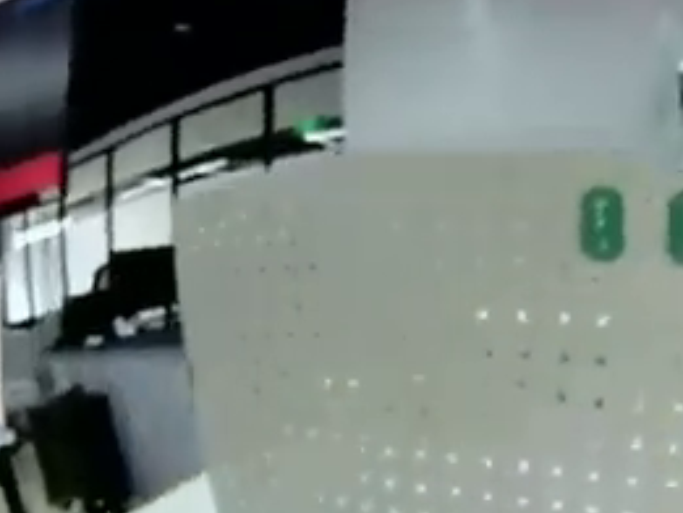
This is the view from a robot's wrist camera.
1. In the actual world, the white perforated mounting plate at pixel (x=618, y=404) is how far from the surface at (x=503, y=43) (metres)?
2.842
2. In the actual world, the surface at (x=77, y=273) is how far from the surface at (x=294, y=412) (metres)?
5.765
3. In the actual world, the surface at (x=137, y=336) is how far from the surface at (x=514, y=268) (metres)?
2.775
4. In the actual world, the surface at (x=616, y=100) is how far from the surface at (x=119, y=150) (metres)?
4.516
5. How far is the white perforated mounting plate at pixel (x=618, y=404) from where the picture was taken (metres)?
0.298
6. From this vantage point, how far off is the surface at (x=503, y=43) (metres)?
2.766
